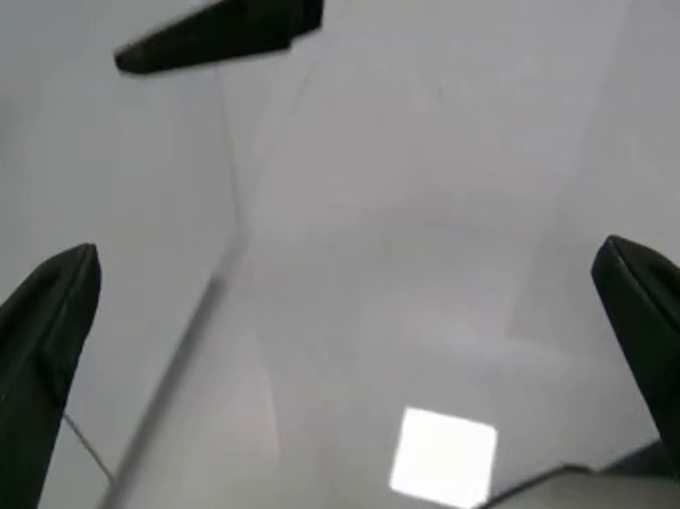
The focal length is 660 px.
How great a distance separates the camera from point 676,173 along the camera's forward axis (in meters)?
1.072

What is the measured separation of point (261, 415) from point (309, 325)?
0.475 ft

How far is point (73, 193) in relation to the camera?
53.8cm

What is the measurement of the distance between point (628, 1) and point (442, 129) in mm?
531

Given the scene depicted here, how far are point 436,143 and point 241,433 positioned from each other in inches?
22.50

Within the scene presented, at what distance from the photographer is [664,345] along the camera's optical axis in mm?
109

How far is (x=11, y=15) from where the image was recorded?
43.9cm

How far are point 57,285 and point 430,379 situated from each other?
778mm

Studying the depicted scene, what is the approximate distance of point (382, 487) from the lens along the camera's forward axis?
0.773 meters

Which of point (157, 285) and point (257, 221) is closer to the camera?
point (157, 285)

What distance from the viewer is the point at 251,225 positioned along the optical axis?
101.5 centimetres

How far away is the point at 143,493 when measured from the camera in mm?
777

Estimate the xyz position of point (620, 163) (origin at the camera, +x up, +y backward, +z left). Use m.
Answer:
(0.143, -1.080, -0.444)

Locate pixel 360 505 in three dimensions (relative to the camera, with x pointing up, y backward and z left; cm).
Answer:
(-29.9, -76.3, -2.3)

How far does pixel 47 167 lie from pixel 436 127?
0.749 m

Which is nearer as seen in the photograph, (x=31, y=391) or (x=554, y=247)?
(x=31, y=391)

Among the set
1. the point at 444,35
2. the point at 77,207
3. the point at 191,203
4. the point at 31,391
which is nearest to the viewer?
the point at 31,391

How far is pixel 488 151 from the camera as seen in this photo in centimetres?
109.3

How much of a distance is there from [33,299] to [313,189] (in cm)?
94.6

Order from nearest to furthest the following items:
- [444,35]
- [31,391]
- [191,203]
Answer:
[31,391] → [191,203] → [444,35]

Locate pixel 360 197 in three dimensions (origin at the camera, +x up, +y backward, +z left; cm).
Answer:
(8.8, -103.9, -2.9)

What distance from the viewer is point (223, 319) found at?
91.7 cm
